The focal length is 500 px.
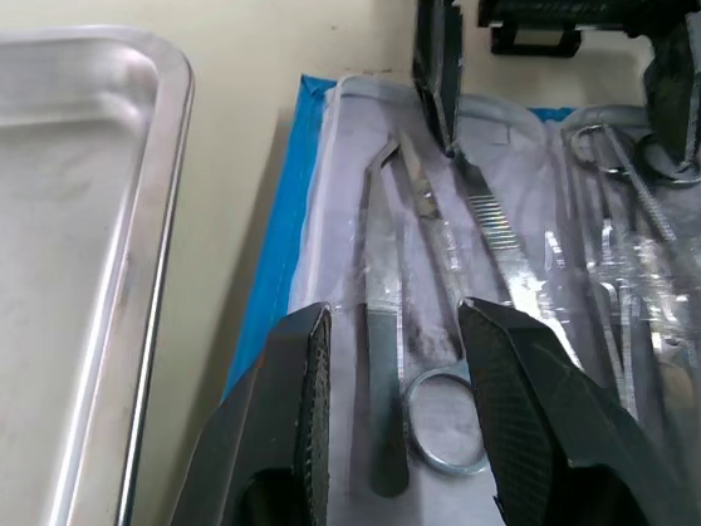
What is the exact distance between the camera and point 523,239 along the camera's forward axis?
5.99 inches

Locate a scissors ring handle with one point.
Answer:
[444, 421]

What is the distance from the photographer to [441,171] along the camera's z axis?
0.537ft

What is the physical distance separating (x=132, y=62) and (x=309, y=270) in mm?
125

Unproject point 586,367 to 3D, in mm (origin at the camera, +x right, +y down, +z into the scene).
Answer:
(61, 27, 128)

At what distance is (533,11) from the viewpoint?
19.3cm

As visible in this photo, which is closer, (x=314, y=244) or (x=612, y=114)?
(x=314, y=244)

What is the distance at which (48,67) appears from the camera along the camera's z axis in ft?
0.670

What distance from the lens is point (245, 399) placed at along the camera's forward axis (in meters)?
0.068

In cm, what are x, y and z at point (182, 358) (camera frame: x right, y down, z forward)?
(-4.8, 2.7, 14.1)

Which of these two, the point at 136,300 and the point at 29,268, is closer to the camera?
the point at 136,300

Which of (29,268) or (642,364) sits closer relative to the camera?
(642,364)

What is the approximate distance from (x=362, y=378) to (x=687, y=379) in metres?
0.084

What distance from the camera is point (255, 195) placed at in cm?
17.4

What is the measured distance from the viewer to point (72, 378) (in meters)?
0.138

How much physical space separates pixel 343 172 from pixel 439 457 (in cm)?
9.1

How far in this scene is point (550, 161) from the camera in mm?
174

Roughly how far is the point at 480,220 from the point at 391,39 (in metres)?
0.117
